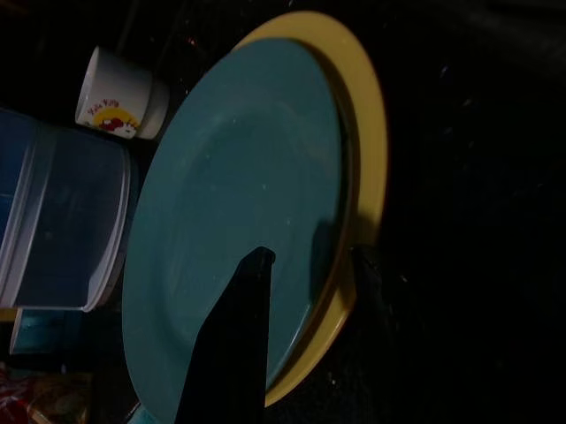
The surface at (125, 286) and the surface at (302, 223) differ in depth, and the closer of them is the surface at (302, 223).
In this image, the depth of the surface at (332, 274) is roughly 4.8 inches.
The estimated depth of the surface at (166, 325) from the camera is 8.8 inches.
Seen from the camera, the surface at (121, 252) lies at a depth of 15.4 inches.
